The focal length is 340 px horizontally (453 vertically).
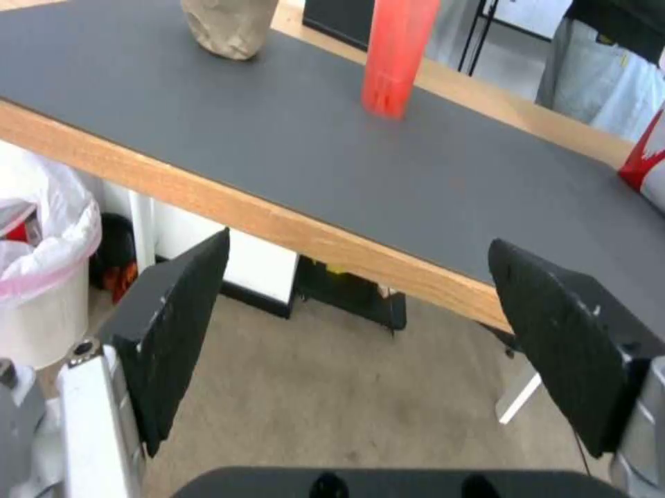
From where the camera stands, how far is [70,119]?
0.771 ft

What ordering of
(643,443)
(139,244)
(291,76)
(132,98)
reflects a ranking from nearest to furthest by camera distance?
(643,443) < (132,98) < (291,76) < (139,244)

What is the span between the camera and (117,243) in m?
1.06

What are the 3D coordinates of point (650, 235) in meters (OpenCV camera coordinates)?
(0.369, -0.014, 0.392)

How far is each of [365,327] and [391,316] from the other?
4.18 inches

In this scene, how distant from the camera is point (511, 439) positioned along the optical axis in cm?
118.5

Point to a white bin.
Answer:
(41, 276)

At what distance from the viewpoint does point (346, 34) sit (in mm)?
640

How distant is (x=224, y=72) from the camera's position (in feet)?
1.20

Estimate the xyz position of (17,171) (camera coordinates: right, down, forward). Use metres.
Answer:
(-0.687, -0.132, 0.735)

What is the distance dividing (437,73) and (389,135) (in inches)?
15.94

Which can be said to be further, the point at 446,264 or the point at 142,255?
the point at 142,255

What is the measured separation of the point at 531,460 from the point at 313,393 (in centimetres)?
77.0

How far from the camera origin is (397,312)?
136.5 cm

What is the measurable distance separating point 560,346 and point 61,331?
105.5cm

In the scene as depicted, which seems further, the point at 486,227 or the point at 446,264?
the point at 486,227

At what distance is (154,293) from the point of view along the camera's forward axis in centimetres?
9.1

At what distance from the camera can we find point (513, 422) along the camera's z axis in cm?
123.9
